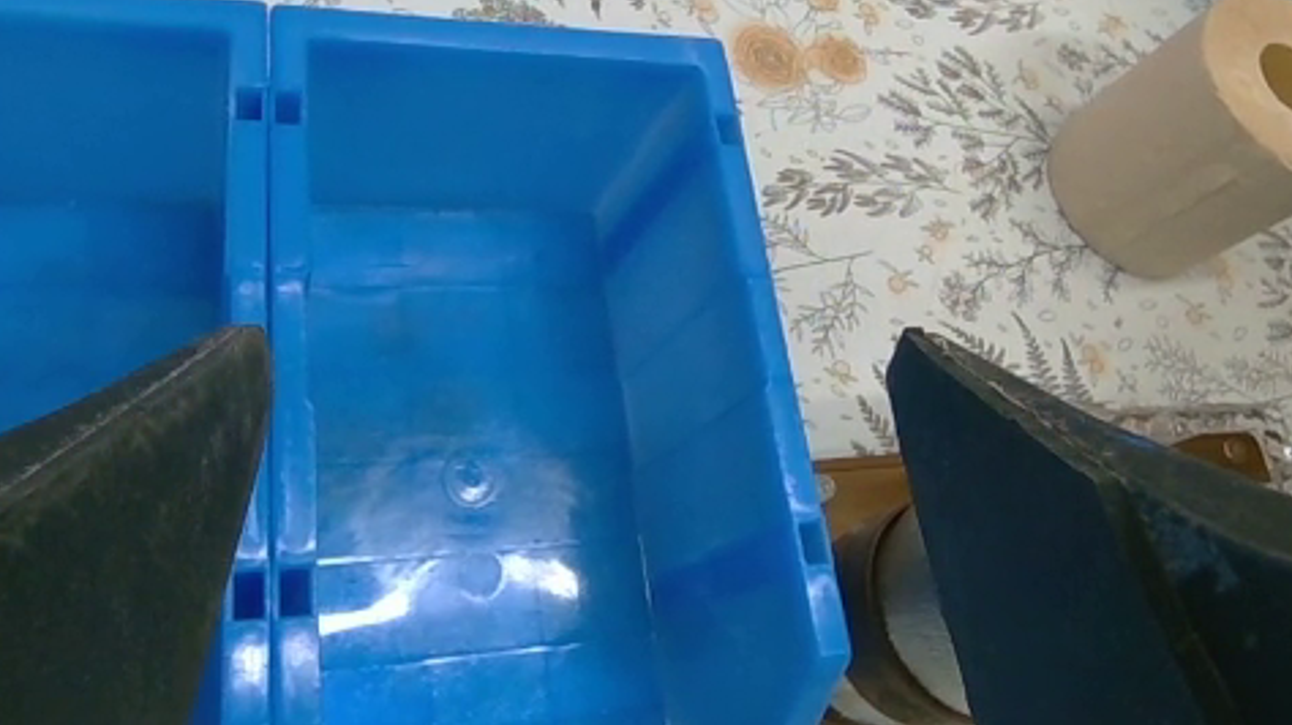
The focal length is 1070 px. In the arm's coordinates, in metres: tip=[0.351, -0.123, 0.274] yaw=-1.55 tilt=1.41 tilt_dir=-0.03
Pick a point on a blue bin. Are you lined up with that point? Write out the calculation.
Blue bin: pixel (554, 592)
Spot straight below the gripper: (337, 635)
Offset right in the image ≈ 0.074 m
Offset up in the image ≈ 0.019 m
Image right, in the arm's axes = (cos(yaw), sin(yaw)) = (cos(-1.55), sin(-1.55)) = (0.021, -1.000)
Image up, in the arm's axes = (-sin(yaw), cos(yaw)) = (1.000, 0.021)
Move = offset right * image right + offset up * image up = 0.074 * (0.021, -1.000) + 0.019 * (1.000, 0.021) = (0.021, -0.074) m
New position = tip + move = (0.351, -0.123) + (0.021, -0.074) = (0.372, -0.197) m
Length of the move = sqrt(0.021^2 + (-0.074)^2) = 0.077 m
Lined up (within 0.02 m)? 0.077 >= 0.02, so no
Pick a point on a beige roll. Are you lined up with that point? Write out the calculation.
Beige roll: pixel (1252, 115)
Spot straight below the gripper: (337, 635)
Offset right in the image ≈ 0.348 m
Offset up in the image ≈ 0.216 m
Image right, in the arm's axes = (cos(yaw), sin(yaw)) = (cos(-1.55), sin(-1.55)) = (0.021, -1.000)
Image up, in the arm's axes = (-sin(yaw), cos(yaw)) = (1.000, 0.021)
Move = offset right * image right + offset up * image up = 0.348 * (0.021, -1.000) + 0.216 * (1.000, 0.021) = (0.223, -0.343) m
New position = tip + move = (0.351, -0.123) + (0.223, -0.343) = (0.574, -0.466) m
Length of the move = sqrt(0.223^2 + (-0.343)^2) = 0.409 m
Lined up (within 0.02 m)? 0.409 >= 0.02, so no
